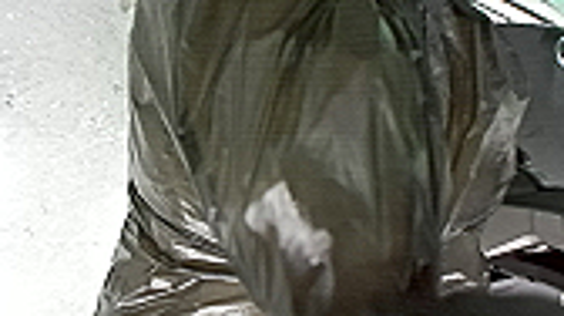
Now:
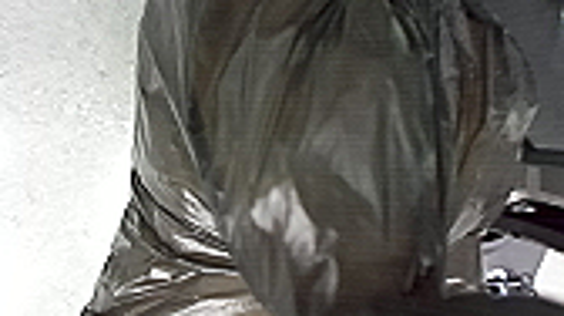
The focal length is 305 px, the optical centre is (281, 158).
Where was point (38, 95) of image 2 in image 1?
[55, 109]
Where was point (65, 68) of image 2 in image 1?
[82, 83]
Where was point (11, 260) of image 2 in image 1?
[23, 269]
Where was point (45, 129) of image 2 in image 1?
[60, 141]
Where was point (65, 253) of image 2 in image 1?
[75, 263]
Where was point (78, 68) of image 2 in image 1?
[94, 83]
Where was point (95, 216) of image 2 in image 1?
[105, 227]
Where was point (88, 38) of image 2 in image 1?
[106, 55]
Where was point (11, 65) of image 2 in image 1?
[31, 80]
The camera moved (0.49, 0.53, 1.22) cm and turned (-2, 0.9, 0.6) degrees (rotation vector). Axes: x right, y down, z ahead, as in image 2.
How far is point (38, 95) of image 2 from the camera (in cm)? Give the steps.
In image 1: (55, 109)
Lens distortion: small
Corrected for the turn = (55, 109) rotated by (2, -0.9, -0.6) degrees = (45, 100)
Disparity in x = 45 - 38 = 7 px, too small to triangulate
Estimated depth ≈ 57.5 cm
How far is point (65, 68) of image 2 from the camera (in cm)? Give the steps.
In image 1: (82, 83)
Lens distortion: small
Corrected for the turn = (82, 83) rotated by (2, -0.9, -0.6) degrees = (72, 73)
Disparity in x = 72 - 65 = 7 px, too small to triangulate
Estimated depth ≈ 57.8 cm
